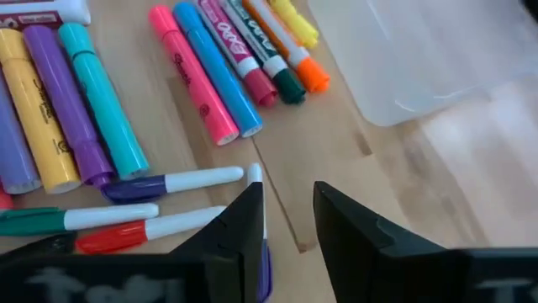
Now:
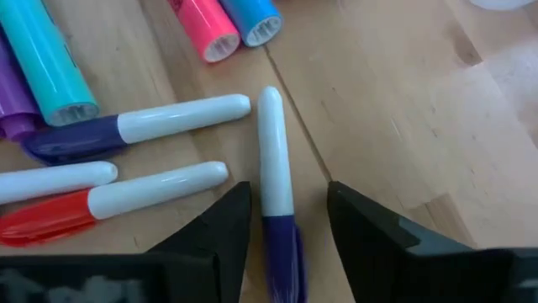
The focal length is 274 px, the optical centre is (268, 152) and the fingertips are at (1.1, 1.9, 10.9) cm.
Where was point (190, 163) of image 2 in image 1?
[205, 206]
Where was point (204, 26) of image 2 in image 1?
[220, 128]
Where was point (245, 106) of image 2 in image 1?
[240, 173]
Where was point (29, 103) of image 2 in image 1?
[109, 165]
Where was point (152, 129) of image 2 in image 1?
[184, 184]
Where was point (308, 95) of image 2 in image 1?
[276, 168]
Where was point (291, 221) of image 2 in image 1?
[265, 243]
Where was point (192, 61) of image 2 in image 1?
[208, 144]
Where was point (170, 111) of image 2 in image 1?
[195, 174]
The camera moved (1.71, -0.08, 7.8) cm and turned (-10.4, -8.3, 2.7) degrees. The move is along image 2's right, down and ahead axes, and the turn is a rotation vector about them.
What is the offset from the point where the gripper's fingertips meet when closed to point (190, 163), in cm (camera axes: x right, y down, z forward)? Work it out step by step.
Match in image 1: (205, 206)
Lens distortion: small
Corrected for the turn = (205, 206) rotated by (10.4, 8.3, -2.7) degrees = (248, 157)
Parallax in x = 248 - 190 = 58 px
Pixels from centre = 248 - 268 = -20 px
Depth = (focal length * move right - pixels from centre * move ahead) / parallax = (274 * 1.71 - (-20) * 7.8) / 58 = (468.54 - (-156)) / 58 = 624.54 / 58 = 10.8 cm
Right of the camera = (x - centre x) * depth / focal length = (190 - 268) * 10.8 / 274 = -3.1 cm
Down from the camera = (y - centre y) * depth / focal length = (163 - 152) * 10.8 / 274 = 0.4 cm
Offset = (right, down, depth) - fingertips = (-3.1, 0.4, 10.8) - (1.1, 1.9, 10.9) = (-4.2, -1.5, -0.1) cm
Between the fingers? maybe
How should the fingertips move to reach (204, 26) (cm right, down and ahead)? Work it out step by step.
Match in image 1: (220, 128)
Lens distortion: small
Corrected for the turn = (220, 128) rotated by (10.4, 8.3, -2.7) degrees = (257, 79)
Parallax in x = 257 - 204 = 53 px
Pixels from centre = 257 - 268 = -11 px
Depth = (focal length * move right - pixels from centre * move ahead) / parallax = (274 * 1.71 - (-11) * 7.8) / 53 = (468.54 - (-85.8)) / 53 = 554.34 / 53 = 10.5 cm
Right of the camera = (x - centre x) * depth / focal length = (204 - 268) * 10.5 / 274 = -2.5 cm
Down from the camera = (y - centre y) * depth / focal length = (26 - 152) * 10.5 / 274 = -4.8 cm
Offset = (right, down, depth) - fingertips = (-2.5, -4.8, 10.5) - (1.1, 1.9, 10.9) = (-3.6, -6.7, -0.4) cm
Between the fingers? no
